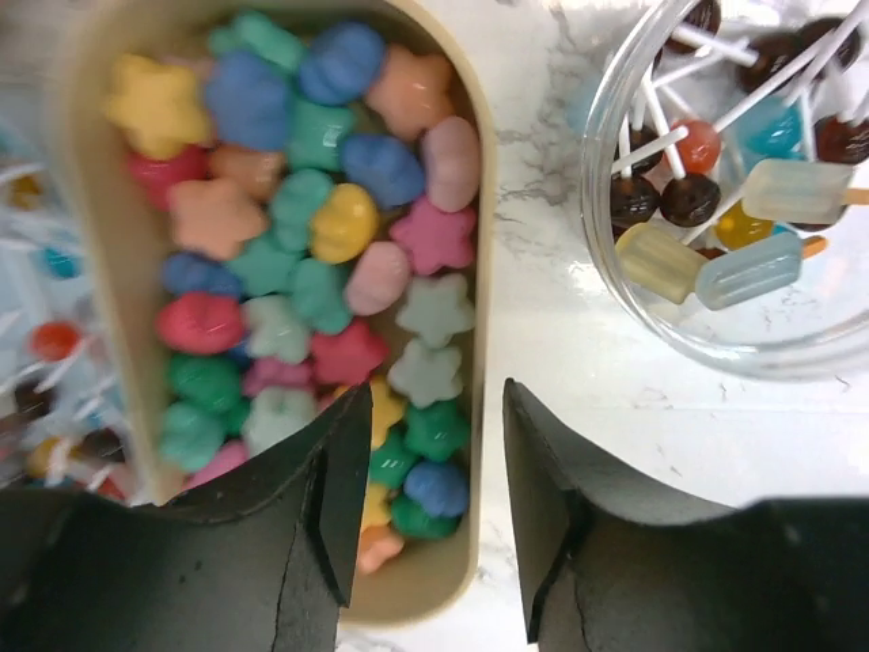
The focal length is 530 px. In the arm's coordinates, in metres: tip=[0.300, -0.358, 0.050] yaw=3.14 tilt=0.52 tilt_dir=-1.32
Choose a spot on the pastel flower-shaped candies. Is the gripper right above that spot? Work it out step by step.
Pastel flower-shaped candies: pixel (292, 245)
Where the gripper would land: (445, 364)
Offset right in the picture ≈ -0.042 m
Offset up in the picture ≈ 0.039 m
Picture right, in the arm's axes = (cos(yaw), sin(yaw)) = (cos(3.14), sin(3.14)) = (-1.000, 0.002)
Picture up, in the arm's axes = (-sin(yaw), cos(yaw)) = (-0.002, -1.000)
Move = offset right × picture right + offset up × picture up = -0.042 × (-1.000, 0.002) + 0.039 × (-0.002, -1.000) = (0.042, -0.039) m
Goal = tip + move = (0.300, -0.358) + (0.042, -0.039) = (0.342, -0.397) m
Length of the move = √(0.042² + (-0.039)²) = 0.057 m
Lined up (within 0.02 m)? 0.057 ≥ 0.02, so no
